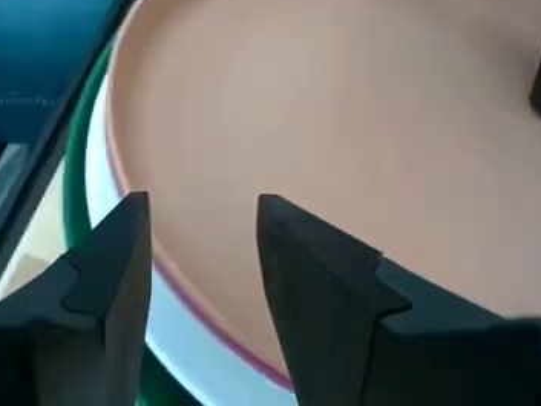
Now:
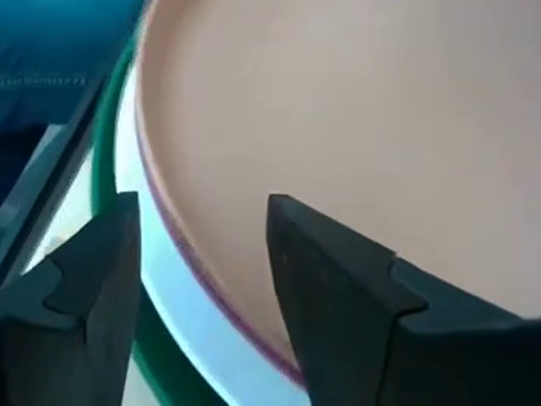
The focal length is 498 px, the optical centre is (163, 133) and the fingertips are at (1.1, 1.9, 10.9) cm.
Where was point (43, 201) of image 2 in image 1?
[14, 216]
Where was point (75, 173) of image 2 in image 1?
[46, 187]
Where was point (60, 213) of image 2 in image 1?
[31, 229]
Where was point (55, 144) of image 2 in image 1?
[14, 164]
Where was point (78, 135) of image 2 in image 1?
[49, 149]
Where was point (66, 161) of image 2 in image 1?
[36, 175]
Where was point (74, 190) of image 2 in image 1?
[44, 206]
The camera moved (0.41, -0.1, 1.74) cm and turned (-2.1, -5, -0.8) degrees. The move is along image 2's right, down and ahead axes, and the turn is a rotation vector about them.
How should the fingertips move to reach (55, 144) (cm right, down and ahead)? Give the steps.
In image 1: (14, 164)
Lens distortion: small
Corrected for the turn = (14, 164) rotated by (2.1, 5, 0.8) degrees = (60, 143)
Disparity in x = 60 - 55 = 5 px, too small to triangulate
Depth ≈ 26.4 cm
Right of the camera = (x - centre x) * depth / focal length = (55 - 163) * 26.4 / 498 = -5.7 cm
Down from the camera = (y - centre y) * depth / focal length = (144 - 133) * 26.4 / 498 = 0.6 cm
Offset = (right, down, depth) - fingertips = (-5.7, 0.6, 26.4) - (1.1, 1.9, 10.9) = (-6.8, -1.3, 15.5) cm
Would closing now pinch that exact spot? no
